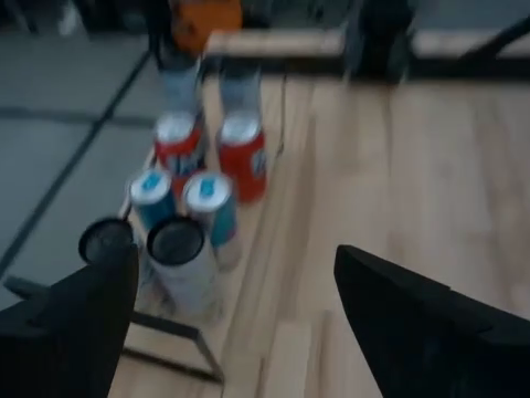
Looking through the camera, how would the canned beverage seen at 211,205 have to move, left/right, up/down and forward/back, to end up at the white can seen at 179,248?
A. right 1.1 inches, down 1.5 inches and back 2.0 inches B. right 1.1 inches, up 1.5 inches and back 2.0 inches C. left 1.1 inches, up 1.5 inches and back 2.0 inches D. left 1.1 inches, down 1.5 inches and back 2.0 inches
D
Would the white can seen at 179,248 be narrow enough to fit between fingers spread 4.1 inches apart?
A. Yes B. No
A
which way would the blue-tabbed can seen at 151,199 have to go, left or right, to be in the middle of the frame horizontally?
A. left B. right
B
